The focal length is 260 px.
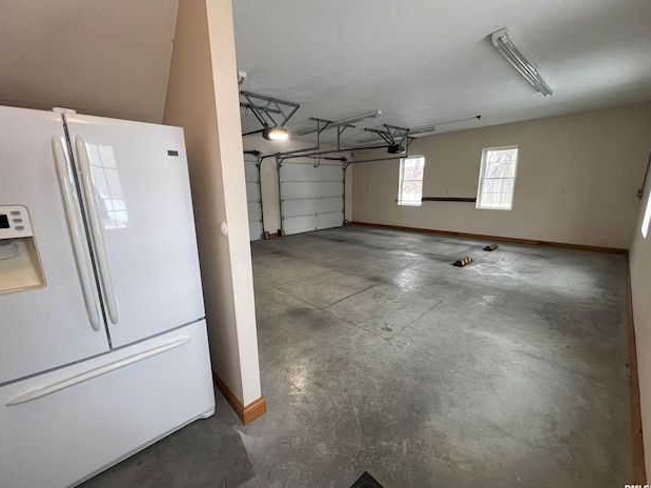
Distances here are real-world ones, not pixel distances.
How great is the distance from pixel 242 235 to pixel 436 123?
6.12m

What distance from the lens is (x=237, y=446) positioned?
4.90ft

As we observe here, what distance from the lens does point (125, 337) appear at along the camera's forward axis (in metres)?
1.29

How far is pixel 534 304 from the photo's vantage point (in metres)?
3.23

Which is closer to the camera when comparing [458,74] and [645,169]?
[458,74]

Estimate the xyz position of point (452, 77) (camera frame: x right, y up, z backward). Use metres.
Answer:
(1.62, 2.13, -3.35)

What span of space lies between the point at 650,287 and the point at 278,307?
344 centimetres

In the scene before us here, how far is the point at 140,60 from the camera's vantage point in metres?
1.70

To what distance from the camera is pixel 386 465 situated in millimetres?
1387

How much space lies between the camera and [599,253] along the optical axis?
5.42 metres

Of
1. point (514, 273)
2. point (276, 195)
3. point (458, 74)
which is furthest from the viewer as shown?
point (276, 195)

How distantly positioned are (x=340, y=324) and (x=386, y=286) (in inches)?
50.8

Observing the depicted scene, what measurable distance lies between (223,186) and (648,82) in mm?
5926

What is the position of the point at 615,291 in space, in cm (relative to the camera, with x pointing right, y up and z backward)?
(391, -64, -356)

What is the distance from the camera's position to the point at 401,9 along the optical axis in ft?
6.74

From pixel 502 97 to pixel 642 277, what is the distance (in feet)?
10.1

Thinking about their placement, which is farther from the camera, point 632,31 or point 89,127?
point 632,31

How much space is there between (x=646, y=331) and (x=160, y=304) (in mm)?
3228

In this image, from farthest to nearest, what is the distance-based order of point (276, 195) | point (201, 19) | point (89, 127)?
point (276, 195) > point (201, 19) > point (89, 127)

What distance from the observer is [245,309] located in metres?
1.54

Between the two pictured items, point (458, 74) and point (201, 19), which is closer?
point (201, 19)

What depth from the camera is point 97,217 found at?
1.12m

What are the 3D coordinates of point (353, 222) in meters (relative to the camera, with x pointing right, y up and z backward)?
(1.12, 0.86, -10.34)
